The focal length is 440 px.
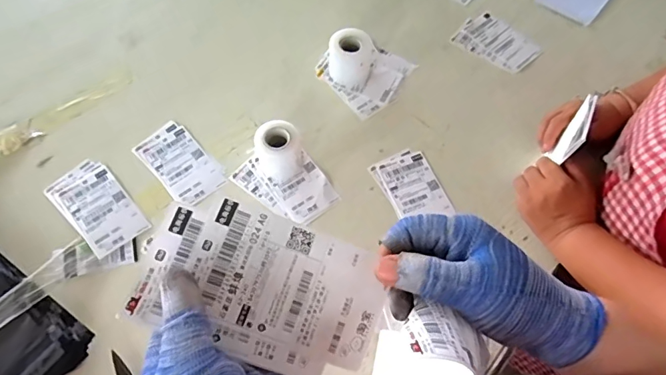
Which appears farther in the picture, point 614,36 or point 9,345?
point 614,36

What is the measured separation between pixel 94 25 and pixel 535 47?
0.78 metres

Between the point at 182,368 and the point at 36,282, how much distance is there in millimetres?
445

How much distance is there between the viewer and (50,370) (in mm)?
510

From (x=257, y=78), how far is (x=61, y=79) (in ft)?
1.04

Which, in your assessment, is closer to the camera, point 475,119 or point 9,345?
point 9,345

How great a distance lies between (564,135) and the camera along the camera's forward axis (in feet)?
2.02

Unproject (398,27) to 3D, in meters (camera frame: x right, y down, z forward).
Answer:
(0.115, -0.280, 0.775)

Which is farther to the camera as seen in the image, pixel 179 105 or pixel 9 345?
pixel 179 105

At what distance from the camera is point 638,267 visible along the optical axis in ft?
1.60

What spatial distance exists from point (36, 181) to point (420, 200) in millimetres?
548

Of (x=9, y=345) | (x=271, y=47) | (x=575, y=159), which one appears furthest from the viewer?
(x=271, y=47)

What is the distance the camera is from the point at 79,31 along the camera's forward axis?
78.4 centimetres

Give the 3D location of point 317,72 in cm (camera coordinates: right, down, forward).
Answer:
(-2.6, -19.2, 74.0)

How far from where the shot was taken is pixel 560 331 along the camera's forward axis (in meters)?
0.28

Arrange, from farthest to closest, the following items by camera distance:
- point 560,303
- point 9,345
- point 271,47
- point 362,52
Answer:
point 271,47 > point 362,52 > point 9,345 > point 560,303

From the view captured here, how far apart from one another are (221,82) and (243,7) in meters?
0.19

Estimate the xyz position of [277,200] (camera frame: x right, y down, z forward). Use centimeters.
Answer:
(-7.9, 1.9, 63.5)

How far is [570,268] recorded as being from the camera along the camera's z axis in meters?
0.56

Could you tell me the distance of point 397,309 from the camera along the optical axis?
301 millimetres

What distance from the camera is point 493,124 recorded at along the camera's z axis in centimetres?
69.8

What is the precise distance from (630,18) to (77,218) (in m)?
0.95

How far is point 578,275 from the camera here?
0.55 metres
